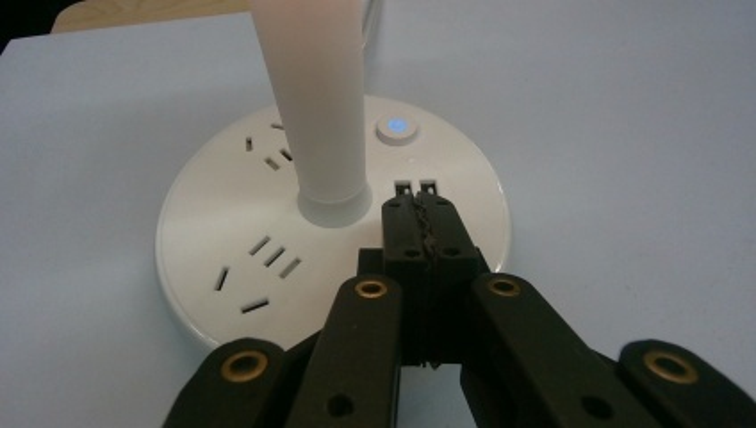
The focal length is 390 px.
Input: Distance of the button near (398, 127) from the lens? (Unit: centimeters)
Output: 14.6 centimeters
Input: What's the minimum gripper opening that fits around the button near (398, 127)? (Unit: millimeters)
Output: 15 millimeters
